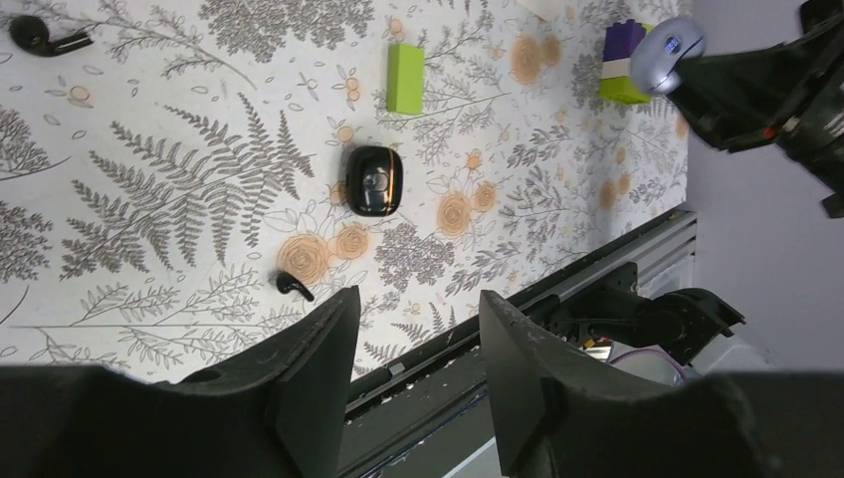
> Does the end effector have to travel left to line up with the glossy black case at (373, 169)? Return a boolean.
True
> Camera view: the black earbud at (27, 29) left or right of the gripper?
Left.
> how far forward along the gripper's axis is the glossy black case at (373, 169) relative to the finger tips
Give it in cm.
About 15.9 cm.
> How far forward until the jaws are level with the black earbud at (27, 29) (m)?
About 0.128 m.
